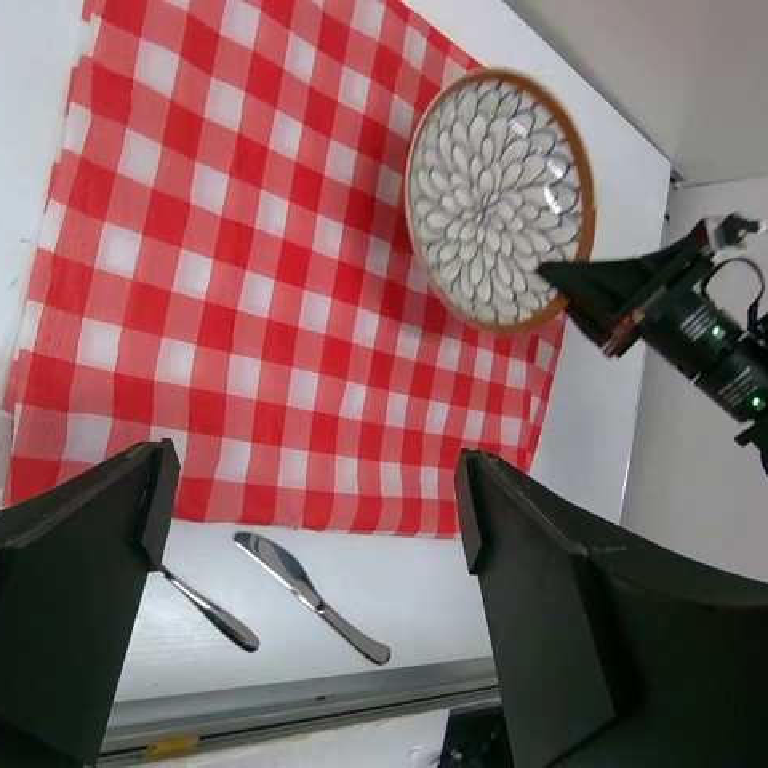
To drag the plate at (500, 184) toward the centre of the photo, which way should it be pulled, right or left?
Left.
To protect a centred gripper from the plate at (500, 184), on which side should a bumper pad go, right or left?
Right.
